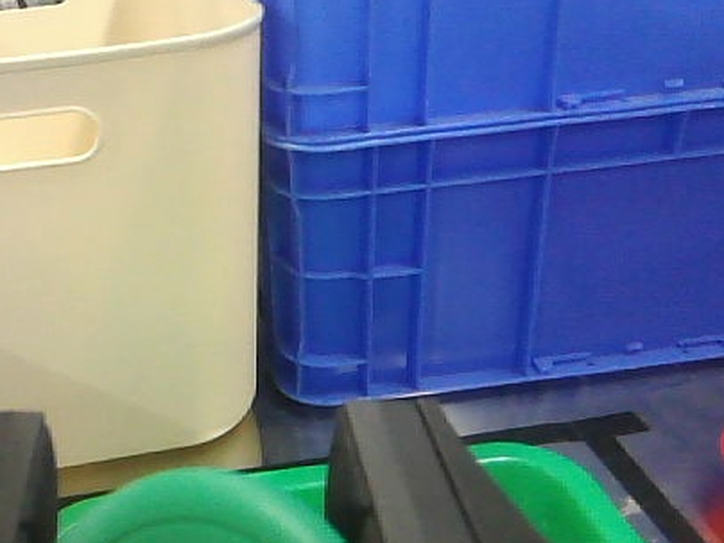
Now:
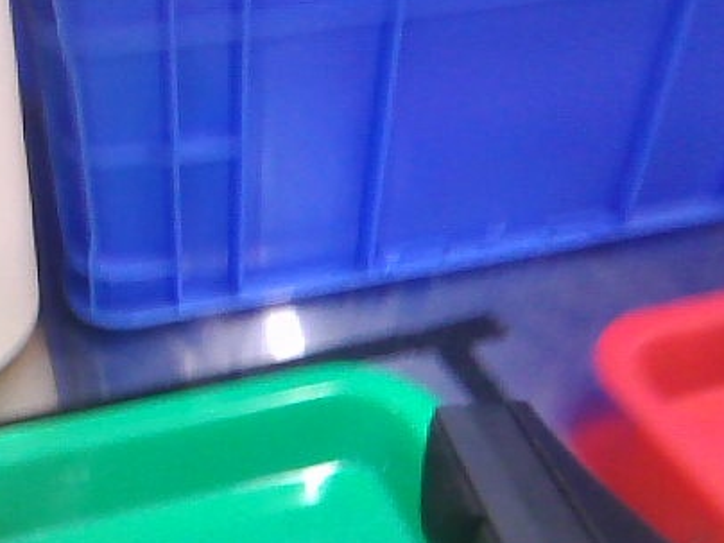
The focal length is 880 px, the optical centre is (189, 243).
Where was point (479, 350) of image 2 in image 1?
[623, 439]
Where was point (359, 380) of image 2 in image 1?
[518, 455]
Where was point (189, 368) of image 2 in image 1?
hidden
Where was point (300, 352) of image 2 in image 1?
[467, 436]
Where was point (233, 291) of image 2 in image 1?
[412, 382]
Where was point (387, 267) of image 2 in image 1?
[541, 372]
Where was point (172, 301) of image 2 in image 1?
[362, 387]
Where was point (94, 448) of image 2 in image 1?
[313, 490]
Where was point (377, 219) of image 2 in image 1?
[531, 332]
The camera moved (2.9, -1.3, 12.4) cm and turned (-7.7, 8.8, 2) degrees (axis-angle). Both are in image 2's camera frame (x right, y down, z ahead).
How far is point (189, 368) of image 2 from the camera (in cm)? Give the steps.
In image 1: hidden, so can't triangulate
Estimated depth ≈ 37.6 cm
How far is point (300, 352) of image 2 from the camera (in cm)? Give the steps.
In image 1: (467, 436)
Lens distortion: small
Without the rotation = (467, 436) rotated by (7.7, -8.8, -2) degrees = (324, 303)
Disparity in y = 303 - 352 = -49 px
Pixels from centre = 303 - 243 = 60 px
Depth = (focal length × move down - pixels from centre × move ahead) / disparity = (880 × (-1.3) - 60 × 12.4) / (-49) = (-1144 - 744) / (-49) = -1888 / (-49) = 38.5 cm
